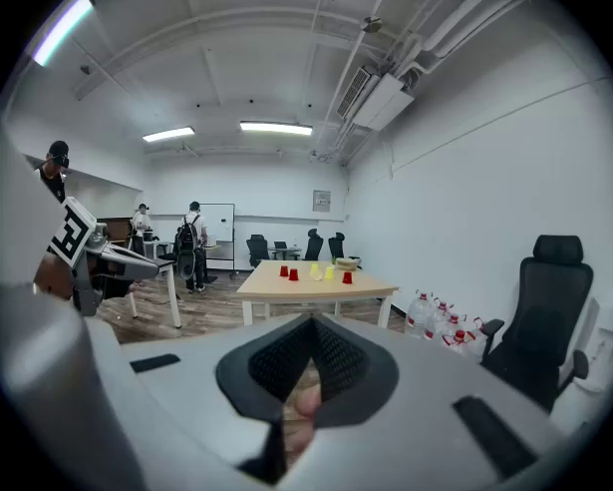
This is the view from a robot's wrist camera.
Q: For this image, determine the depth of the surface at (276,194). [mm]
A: Depth: 3541 mm.
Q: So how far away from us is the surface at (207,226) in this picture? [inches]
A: Around 126.5 in.
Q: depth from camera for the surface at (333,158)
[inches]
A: Depth: 136.5 in.
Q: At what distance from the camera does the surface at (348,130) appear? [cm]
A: The depth is 228.8 cm.
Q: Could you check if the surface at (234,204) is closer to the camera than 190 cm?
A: No.
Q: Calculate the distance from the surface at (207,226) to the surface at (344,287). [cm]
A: That's roughly 354.0 cm.
